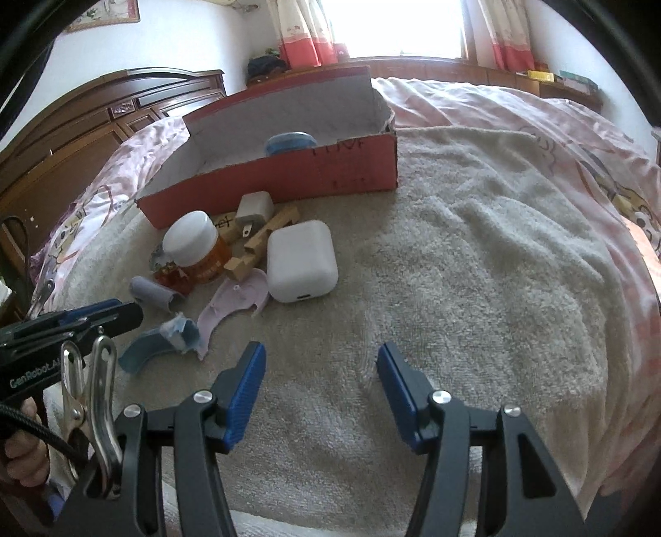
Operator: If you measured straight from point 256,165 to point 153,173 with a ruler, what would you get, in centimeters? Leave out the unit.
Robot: 54.0
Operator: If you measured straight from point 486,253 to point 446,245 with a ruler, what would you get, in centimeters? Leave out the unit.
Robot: 2.8
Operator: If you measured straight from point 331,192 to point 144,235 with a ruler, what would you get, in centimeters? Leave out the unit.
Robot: 23.7
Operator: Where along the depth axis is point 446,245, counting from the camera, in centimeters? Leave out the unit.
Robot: 15.3
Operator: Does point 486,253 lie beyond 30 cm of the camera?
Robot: No.
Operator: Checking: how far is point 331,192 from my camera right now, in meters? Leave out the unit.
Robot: 0.204
